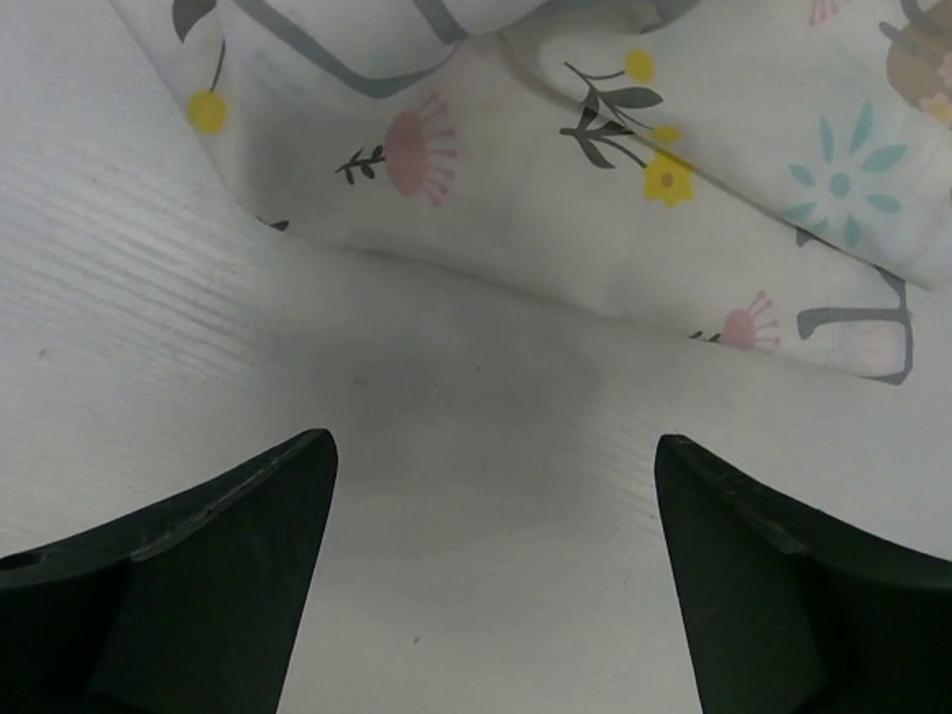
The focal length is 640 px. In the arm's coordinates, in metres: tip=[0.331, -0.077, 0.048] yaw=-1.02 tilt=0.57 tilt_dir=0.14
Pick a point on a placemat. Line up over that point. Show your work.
Placemat: at (657, 150)
Spot straight below the gripper: (471, 396)
Offset right in the picture ~ 0.049 m
Offset up in the picture ~ 0.065 m
Picture right, in the arm's axes = (cos(yaw), sin(yaw)) = (cos(-1.02), sin(-1.02)) = (0.523, -0.852)
Picture up, in the arm's axes = (-sin(yaw), cos(yaw)) = (0.852, 0.523)
Move = offset right * picture right + offset up * picture up = 0.049 * (0.523, -0.852) + 0.065 * (0.852, 0.523) = (0.081, -0.008) m
New position = tip + move = (0.331, -0.077) + (0.081, -0.008) = (0.412, -0.085) m
Distance to move = sqrt(0.081**2 + (-0.008)**2) = 0.081 m
Lined up already (within 0.02 m)? 0.081 >= 0.02, so no
